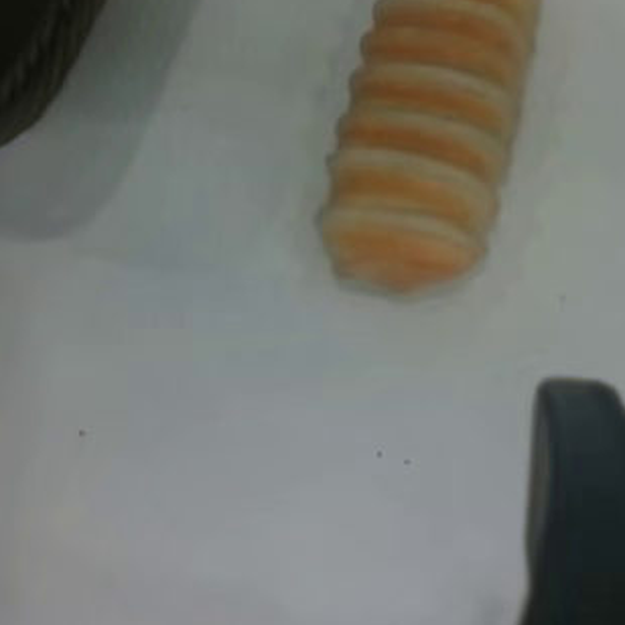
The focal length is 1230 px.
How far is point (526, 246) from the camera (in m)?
0.467
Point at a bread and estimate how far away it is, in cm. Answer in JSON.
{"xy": [425, 134], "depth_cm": 43.7}
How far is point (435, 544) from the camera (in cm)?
42.9
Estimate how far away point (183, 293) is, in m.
0.465
